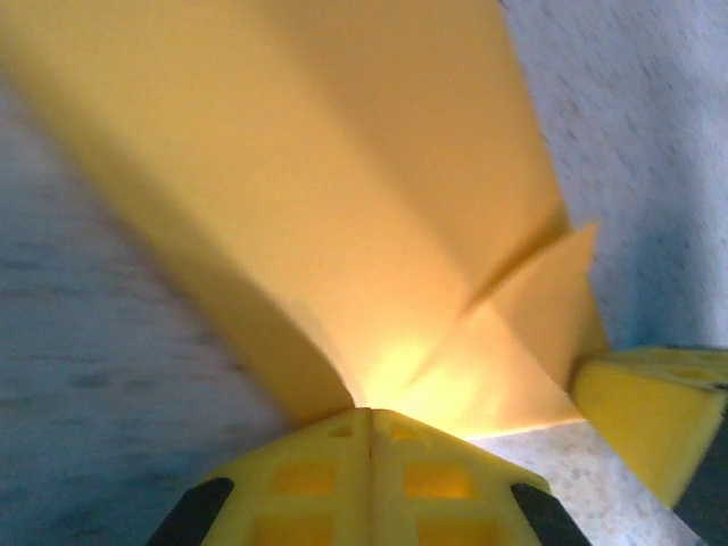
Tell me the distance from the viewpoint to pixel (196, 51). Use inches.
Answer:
2.8 in.
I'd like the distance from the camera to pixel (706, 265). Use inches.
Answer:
8.5 in.
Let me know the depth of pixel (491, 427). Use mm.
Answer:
121 mm.
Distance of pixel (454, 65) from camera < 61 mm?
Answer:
No.
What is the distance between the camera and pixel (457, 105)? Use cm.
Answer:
10.7 cm.
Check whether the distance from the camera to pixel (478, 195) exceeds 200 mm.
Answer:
No.
